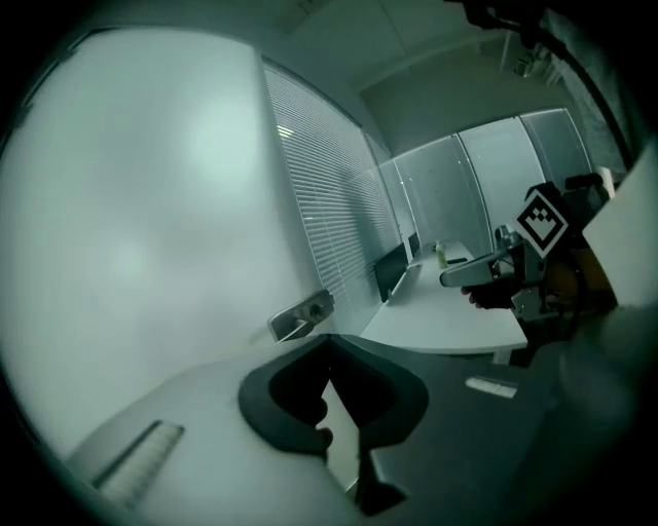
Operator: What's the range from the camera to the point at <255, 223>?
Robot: The point at <255, 223> is at a depth of 0.394 metres.
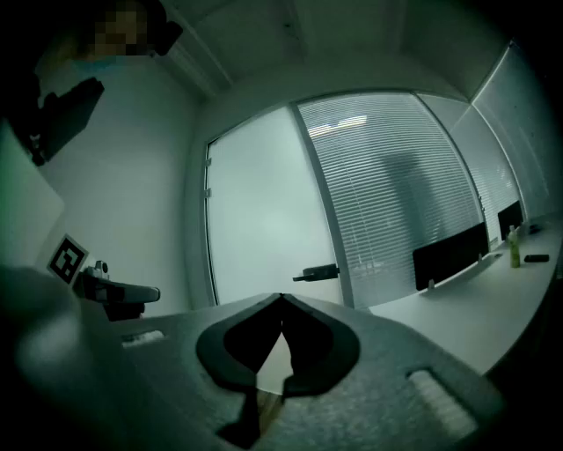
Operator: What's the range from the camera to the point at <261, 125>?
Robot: The point at <261, 125> is at a depth of 0.971 metres.
